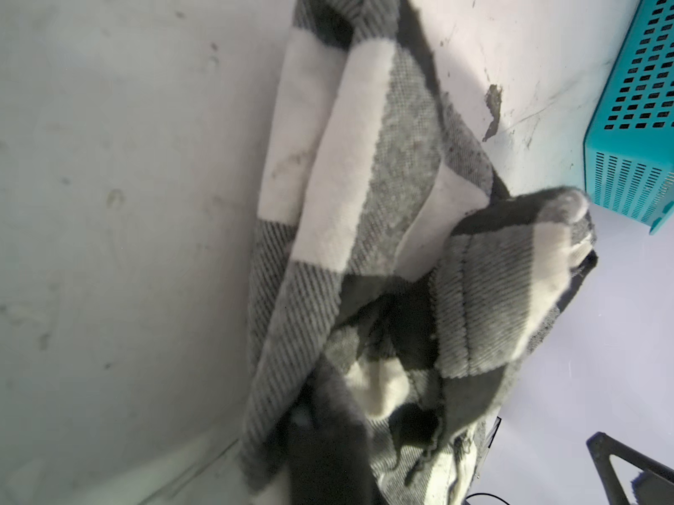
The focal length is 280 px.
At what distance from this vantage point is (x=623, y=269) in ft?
1.937

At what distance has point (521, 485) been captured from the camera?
0.695 metres

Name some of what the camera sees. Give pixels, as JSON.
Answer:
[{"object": "teal basket", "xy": [668, 110]}]

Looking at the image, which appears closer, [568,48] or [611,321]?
[568,48]

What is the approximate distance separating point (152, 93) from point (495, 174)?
0.335 ft

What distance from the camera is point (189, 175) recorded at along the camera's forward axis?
2.48 inches

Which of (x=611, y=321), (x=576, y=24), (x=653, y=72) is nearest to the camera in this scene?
(x=576, y=24)

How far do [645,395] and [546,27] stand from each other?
71.7 centimetres

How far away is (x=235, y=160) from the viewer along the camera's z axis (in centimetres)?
6.9

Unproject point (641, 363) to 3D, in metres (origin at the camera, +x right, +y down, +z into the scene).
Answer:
(0.585, 0.200, 0.578)

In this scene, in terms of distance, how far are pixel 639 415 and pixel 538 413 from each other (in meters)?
0.164

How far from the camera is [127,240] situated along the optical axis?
58mm

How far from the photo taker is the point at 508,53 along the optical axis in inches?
6.13

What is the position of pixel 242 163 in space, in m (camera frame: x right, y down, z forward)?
(-0.024, -0.021, 0.071)

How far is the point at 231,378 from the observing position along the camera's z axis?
0.091m

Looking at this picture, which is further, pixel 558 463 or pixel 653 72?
pixel 558 463

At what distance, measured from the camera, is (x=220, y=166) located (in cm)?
6.7

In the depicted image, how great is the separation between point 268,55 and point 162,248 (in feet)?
0.163
